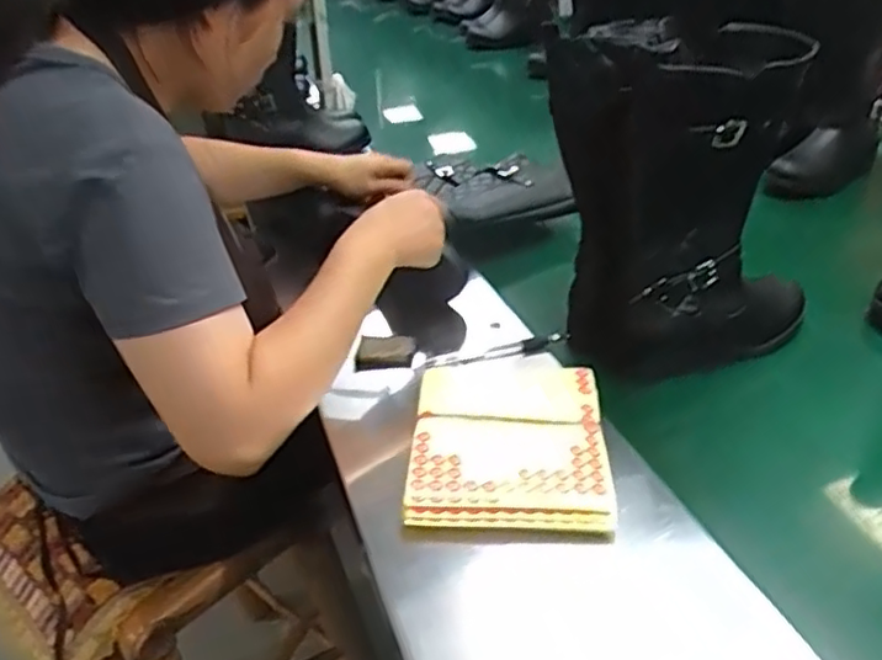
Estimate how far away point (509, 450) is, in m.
0.646
